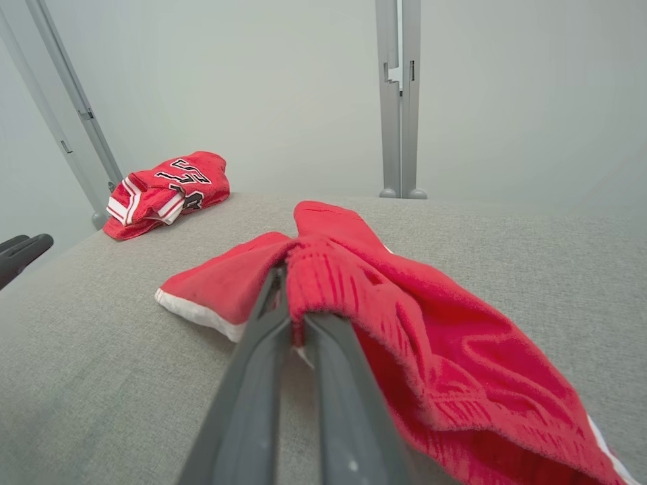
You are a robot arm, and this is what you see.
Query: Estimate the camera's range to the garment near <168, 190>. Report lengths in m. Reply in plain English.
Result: The depth of the garment near <168, 190> is 0.502 m.
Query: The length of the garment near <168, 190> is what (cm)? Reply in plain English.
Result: A ruler laid along the garment near <168, 190> would read about 20.1 cm.
